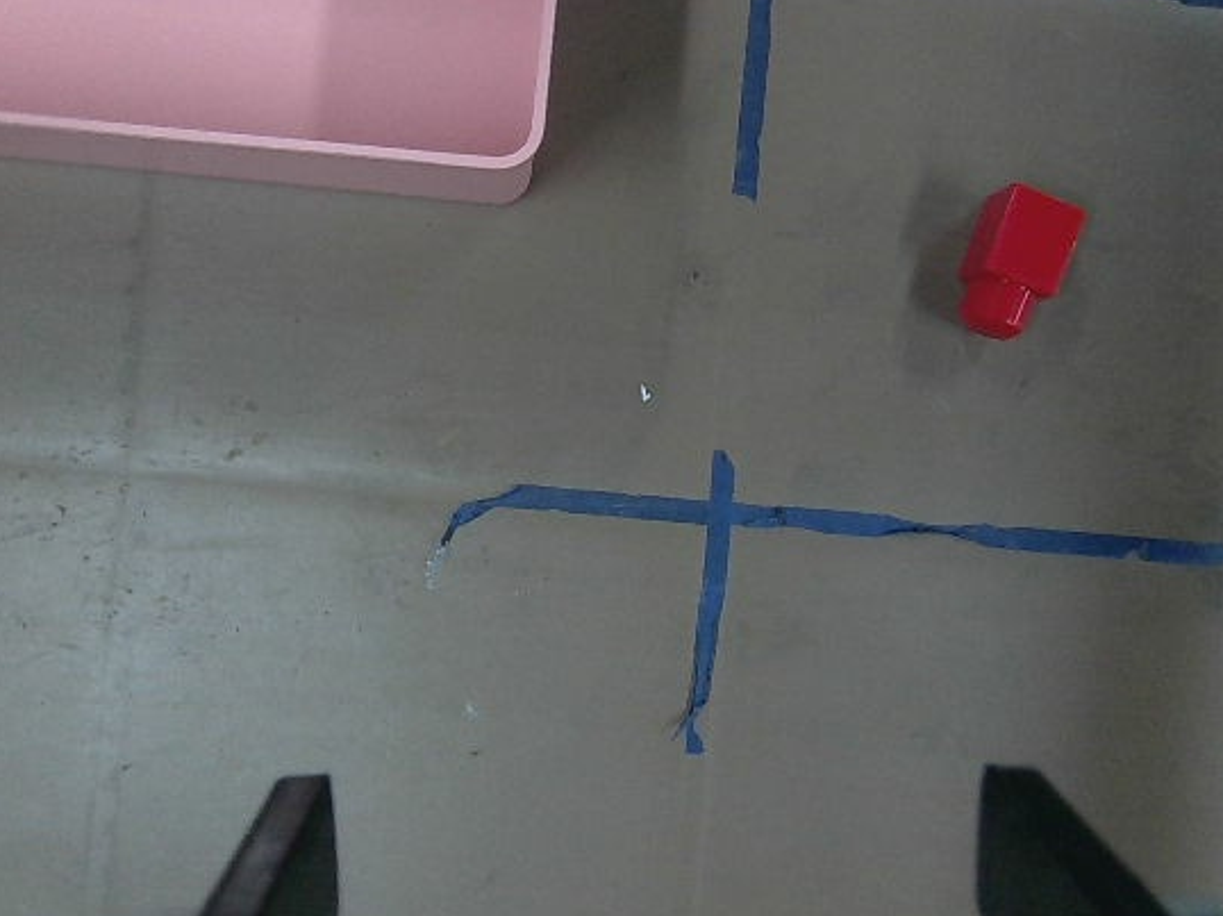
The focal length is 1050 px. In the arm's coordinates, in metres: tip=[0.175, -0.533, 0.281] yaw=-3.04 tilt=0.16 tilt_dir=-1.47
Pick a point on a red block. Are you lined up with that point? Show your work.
Red block: pixel (1026, 237)
Going straight down, the gripper lands at: (605, 598)
Error right in the picture ≈ 0.168 m
Error up in the picture ≈ 0.144 m
Picture right, in the arm's axes = (cos(yaw), sin(yaw)) = (cos(-3.04), sin(-3.04)) = (-0.995, -0.101)
Picture up, in the arm's axes = (-sin(yaw), cos(yaw)) = (0.101, -0.995)
Move = error right × picture right + error up × picture up = 0.168 × (-0.995, -0.101) + 0.144 × (0.101, -0.995) = (-0.153, -0.160) m
Goal = tip + move = (0.175, -0.533) + (-0.153, -0.160) = (0.022, -0.693) m
Length of the move = √((-0.153)² + (-0.160)²) = 0.221 m
Lined up (within 0.02 m)? 0.221 ≥ 0.02, so no
